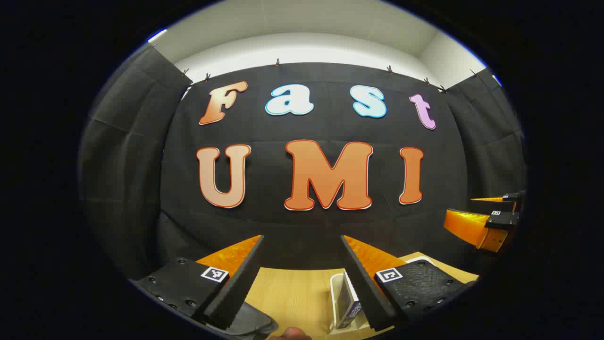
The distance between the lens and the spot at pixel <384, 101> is 65 centimetres.
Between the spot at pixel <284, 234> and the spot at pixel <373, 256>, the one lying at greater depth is the spot at pixel <284, 234>.
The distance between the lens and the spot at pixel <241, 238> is 63 centimetres.
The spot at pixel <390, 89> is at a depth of 66 centimetres.
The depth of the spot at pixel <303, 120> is 66 centimetres.
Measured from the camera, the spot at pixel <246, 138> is 66 centimetres away.
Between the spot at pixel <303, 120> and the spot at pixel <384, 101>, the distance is 48 centimetres.
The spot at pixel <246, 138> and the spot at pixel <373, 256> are 70 centimetres apart.
